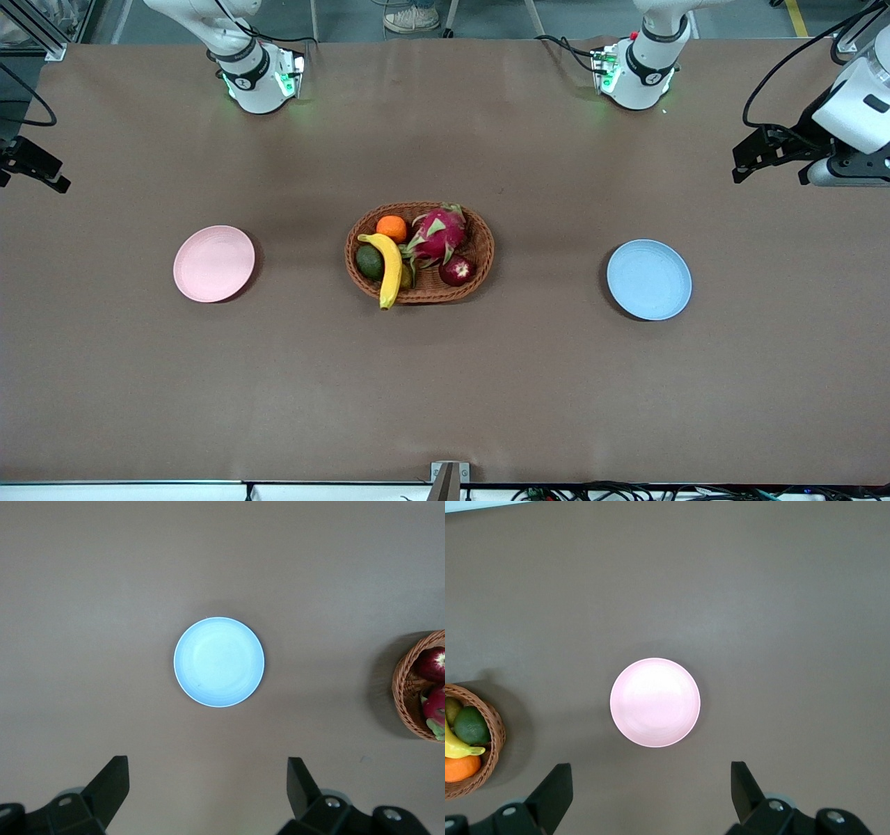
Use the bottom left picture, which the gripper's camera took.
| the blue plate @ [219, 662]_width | 7.9 inches |
